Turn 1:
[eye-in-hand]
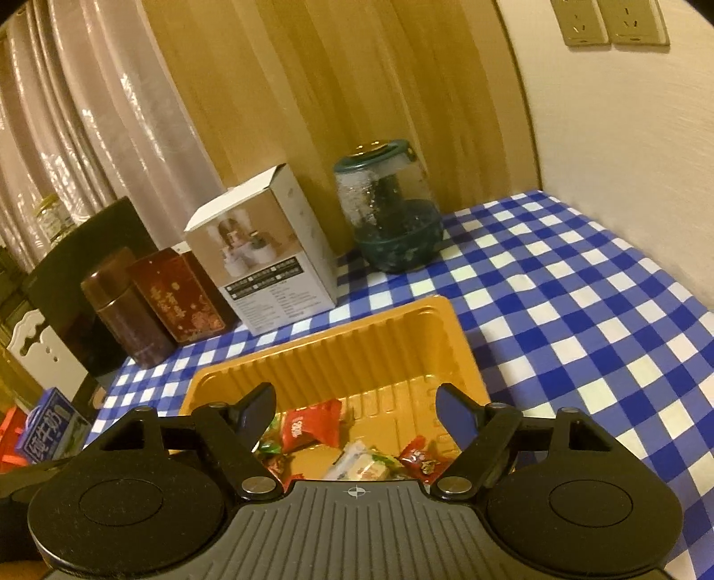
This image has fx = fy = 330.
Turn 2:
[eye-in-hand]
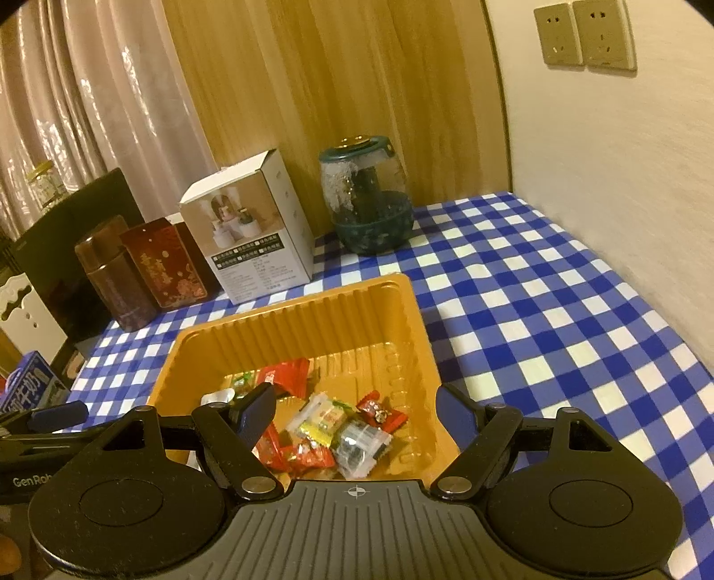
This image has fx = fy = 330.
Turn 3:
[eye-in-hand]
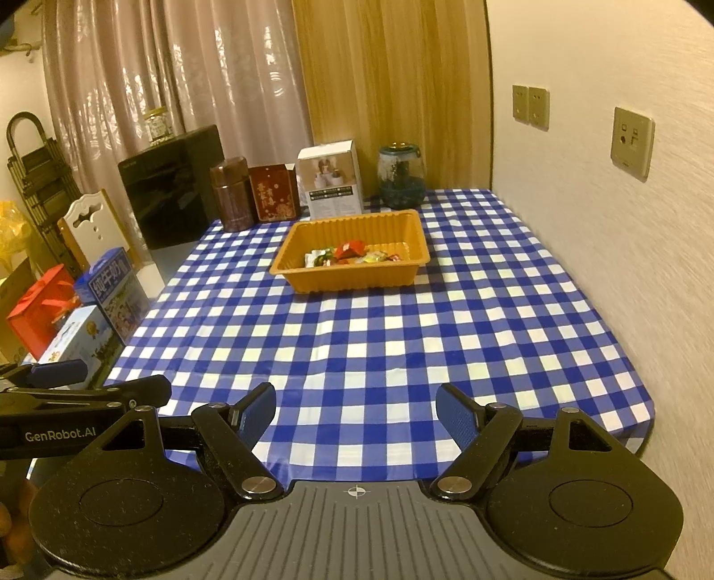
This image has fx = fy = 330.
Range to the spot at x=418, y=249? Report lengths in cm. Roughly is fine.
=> About 59 cm
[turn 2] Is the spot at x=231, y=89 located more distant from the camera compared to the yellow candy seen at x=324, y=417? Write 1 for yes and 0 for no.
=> 1
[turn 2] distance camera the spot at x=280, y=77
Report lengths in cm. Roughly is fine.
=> About 42 cm
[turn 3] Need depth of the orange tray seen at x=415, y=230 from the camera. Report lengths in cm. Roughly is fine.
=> About 62 cm
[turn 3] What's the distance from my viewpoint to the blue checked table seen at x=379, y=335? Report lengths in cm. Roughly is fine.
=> About 50 cm
